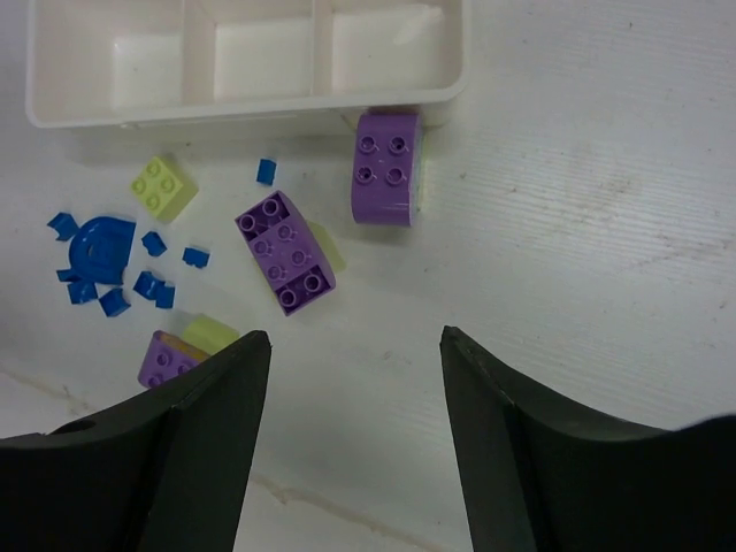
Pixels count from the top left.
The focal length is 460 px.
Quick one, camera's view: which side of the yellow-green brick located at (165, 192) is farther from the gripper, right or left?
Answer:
left
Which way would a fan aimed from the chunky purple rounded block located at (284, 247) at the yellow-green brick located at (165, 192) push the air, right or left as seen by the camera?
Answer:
left
